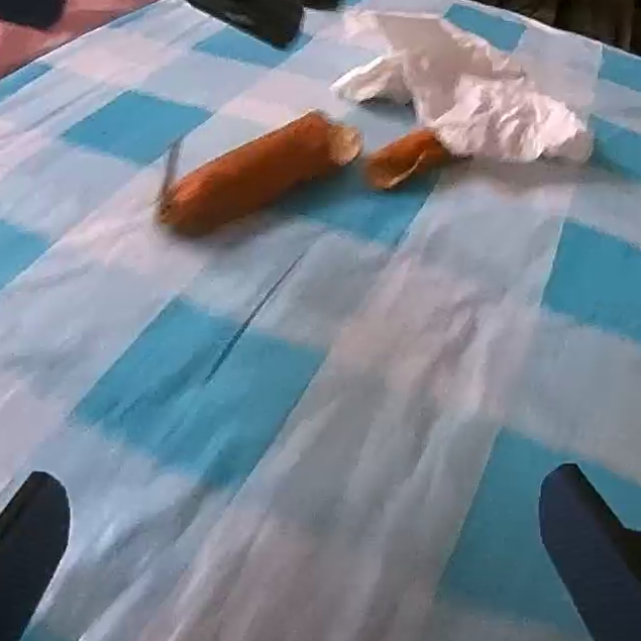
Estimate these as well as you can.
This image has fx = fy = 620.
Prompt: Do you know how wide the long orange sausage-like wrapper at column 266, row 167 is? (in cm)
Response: 2.5

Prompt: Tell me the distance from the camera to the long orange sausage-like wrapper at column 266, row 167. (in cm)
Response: 23.3

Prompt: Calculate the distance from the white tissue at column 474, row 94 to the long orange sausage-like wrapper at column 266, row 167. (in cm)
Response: 11.5

